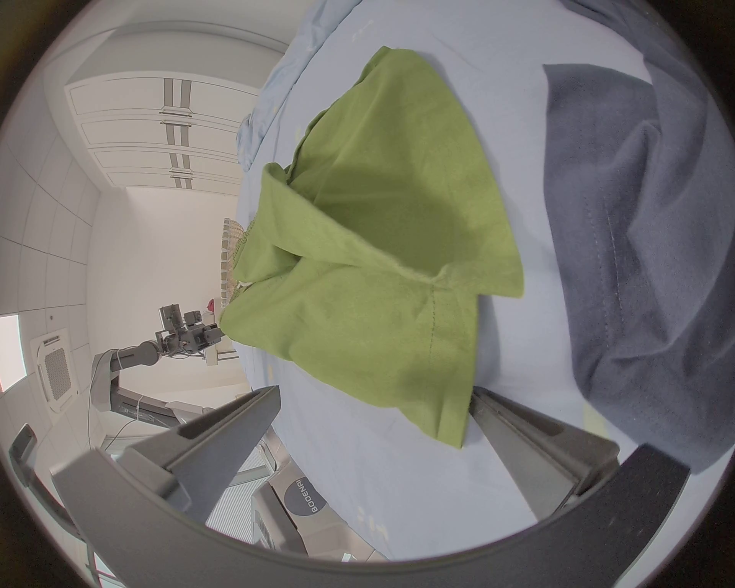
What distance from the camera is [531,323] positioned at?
0.203 ft

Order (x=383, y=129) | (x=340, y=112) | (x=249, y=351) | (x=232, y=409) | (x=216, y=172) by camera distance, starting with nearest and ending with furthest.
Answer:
(x=232, y=409) < (x=383, y=129) < (x=340, y=112) < (x=249, y=351) < (x=216, y=172)

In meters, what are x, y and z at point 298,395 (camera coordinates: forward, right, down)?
(0.231, -0.087, 0.130)

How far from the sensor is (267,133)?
1.746 feet

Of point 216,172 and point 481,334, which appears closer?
point 481,334

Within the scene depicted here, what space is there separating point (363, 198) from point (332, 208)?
0.073 feet

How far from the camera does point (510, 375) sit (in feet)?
0.219

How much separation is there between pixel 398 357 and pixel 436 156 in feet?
0.351

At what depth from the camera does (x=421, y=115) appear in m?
0.088

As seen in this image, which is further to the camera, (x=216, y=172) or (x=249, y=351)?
(x=216, y=172)

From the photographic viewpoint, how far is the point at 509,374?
2.65 inches

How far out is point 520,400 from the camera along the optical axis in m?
0.062

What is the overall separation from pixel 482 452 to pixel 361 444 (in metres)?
0.100

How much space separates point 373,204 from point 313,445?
27.3 cm

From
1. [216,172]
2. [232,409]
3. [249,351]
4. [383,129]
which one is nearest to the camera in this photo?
[232,409]

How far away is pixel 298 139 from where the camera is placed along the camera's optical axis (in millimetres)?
260

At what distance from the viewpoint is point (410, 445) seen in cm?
10.2

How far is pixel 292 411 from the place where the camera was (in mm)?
258

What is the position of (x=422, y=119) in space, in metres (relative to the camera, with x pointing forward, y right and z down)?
(0.088, 0.032, -0.099)

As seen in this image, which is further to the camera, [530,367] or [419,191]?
[419,191]

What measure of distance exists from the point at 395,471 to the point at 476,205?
0.556ft

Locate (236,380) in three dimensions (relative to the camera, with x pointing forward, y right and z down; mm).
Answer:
(2654, -2083, 1379)

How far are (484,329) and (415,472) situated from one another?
0.337 ft
